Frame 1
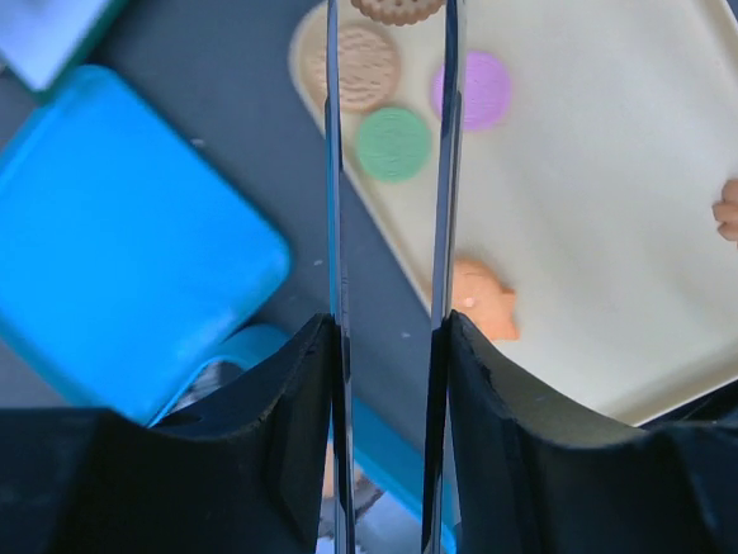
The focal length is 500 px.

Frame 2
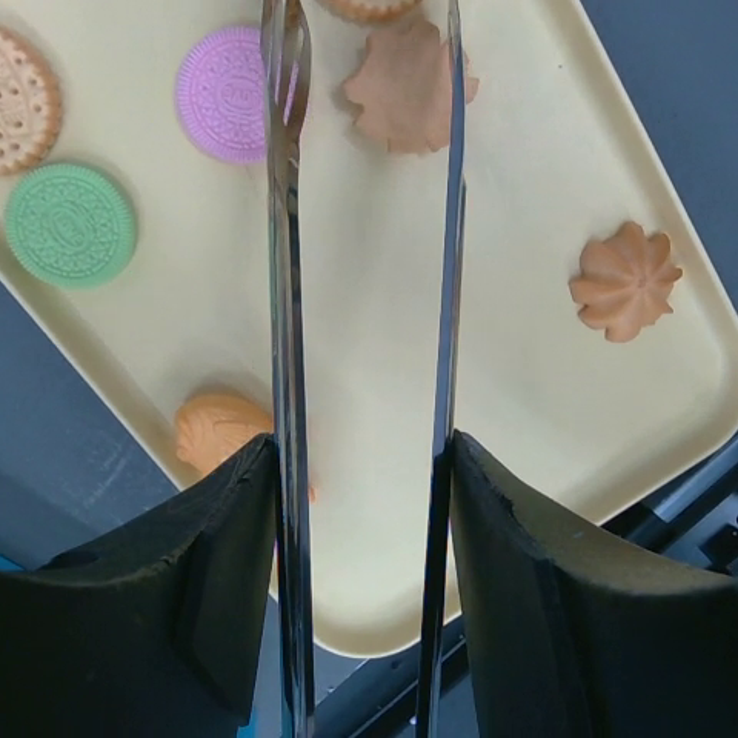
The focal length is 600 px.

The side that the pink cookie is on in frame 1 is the right.
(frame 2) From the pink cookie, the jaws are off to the right as seen in the photo.
